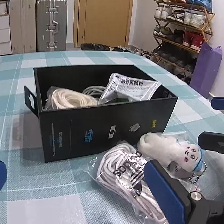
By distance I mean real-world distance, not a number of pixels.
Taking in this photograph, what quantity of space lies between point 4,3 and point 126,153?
6.346ft

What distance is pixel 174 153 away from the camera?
181mm

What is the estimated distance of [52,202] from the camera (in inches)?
5.35

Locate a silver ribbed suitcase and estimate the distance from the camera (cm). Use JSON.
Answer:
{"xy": [52, 24], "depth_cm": 152.6}

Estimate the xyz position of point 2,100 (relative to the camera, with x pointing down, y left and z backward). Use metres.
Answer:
(-0.022, 0.199, -0.255)

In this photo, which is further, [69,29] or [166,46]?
[69,29]

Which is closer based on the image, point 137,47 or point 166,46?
point 166,46

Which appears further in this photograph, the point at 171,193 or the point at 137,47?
the point at 137,47

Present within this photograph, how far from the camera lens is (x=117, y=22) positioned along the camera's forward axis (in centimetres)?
231.8

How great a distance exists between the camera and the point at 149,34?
2.151 m

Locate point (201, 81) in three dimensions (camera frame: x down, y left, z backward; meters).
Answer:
(-0.260, -0.811, -1.292)

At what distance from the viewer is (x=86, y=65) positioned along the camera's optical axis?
0.822 ft

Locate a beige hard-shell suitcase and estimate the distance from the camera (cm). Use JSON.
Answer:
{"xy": [22, 25], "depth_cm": 140.5}

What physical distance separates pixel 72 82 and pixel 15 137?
12.2cm

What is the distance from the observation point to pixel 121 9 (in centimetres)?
221.3

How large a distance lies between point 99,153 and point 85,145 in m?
0.028

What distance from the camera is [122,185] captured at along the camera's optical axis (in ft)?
0.473

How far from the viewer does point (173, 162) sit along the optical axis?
0.594ft

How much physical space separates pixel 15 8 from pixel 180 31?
1749mm
